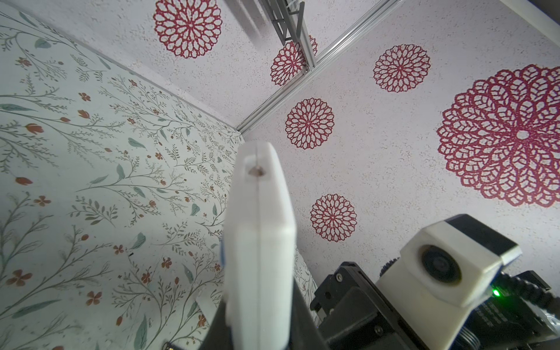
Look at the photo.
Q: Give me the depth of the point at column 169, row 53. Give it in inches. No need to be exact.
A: ~21 in
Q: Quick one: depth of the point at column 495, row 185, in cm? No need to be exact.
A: ~56 cm
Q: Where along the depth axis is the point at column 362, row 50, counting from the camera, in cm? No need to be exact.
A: ~75 cm
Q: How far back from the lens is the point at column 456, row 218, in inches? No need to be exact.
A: ~5 in
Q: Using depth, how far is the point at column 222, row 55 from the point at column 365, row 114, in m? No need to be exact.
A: ~0.54 m
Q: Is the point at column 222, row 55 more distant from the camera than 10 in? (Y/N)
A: Y
